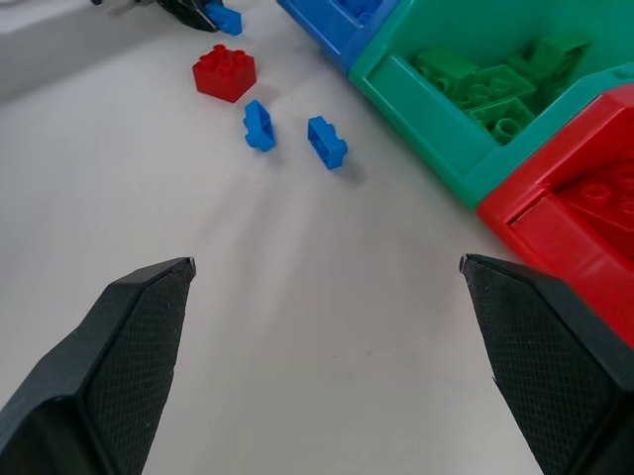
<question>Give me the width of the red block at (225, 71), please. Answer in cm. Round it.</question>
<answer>4 centimetres</answer>
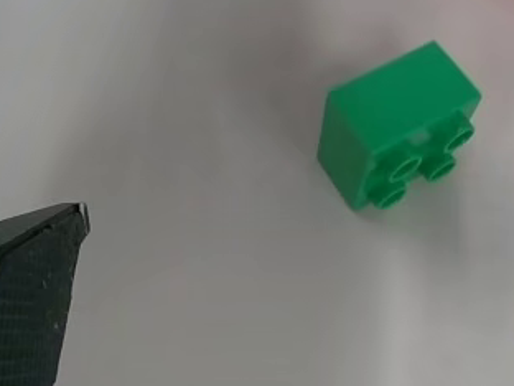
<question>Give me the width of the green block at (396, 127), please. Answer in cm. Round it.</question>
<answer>4 centimetres</answer>
